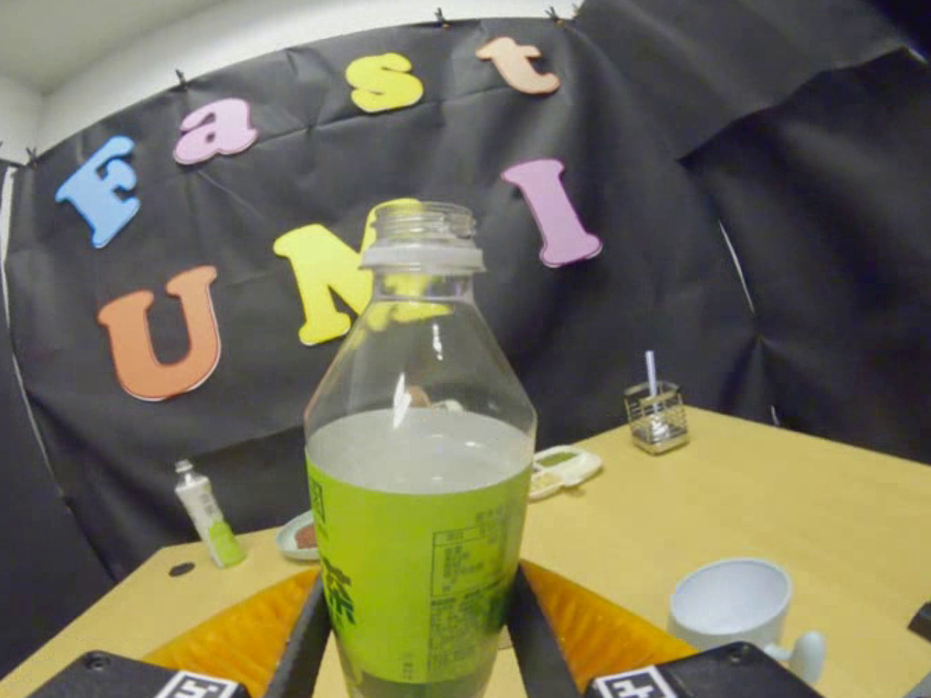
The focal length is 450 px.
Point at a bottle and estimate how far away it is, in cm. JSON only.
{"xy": [418, 415], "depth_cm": 9.6}
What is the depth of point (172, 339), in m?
0.861
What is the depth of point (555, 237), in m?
0.885
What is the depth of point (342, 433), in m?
0.099
